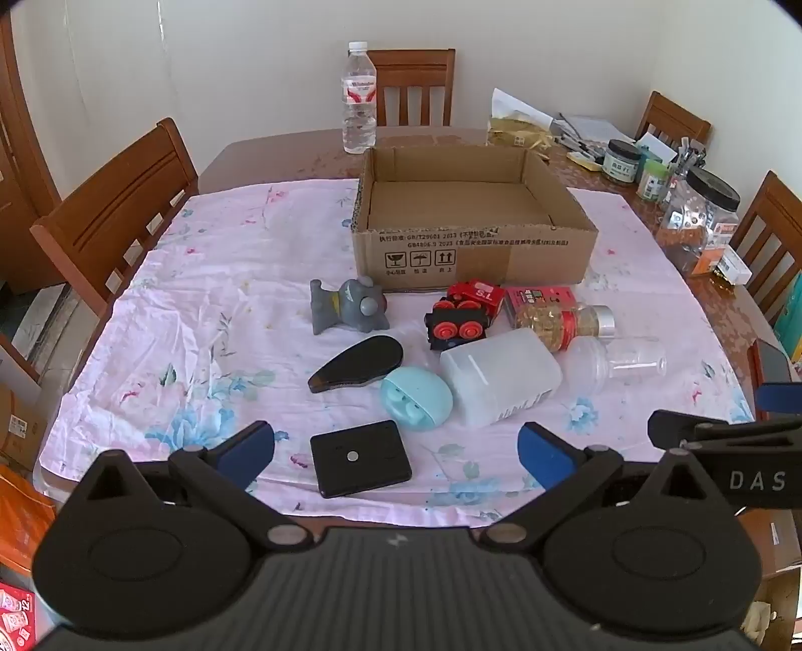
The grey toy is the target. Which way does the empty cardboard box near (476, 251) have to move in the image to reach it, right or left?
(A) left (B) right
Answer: A
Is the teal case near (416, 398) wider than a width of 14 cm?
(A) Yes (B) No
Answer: B
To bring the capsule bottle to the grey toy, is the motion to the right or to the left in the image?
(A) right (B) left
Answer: B
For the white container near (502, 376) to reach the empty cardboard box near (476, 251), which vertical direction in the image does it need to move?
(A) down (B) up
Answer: B
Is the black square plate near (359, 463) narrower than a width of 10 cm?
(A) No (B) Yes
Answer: B
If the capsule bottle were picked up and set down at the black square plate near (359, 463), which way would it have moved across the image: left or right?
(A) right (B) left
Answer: B
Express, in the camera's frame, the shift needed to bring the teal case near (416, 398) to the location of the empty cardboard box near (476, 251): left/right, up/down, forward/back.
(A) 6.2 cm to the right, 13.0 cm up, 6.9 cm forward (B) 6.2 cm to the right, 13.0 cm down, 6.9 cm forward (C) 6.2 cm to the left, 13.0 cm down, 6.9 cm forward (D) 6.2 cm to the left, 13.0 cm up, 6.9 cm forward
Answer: A
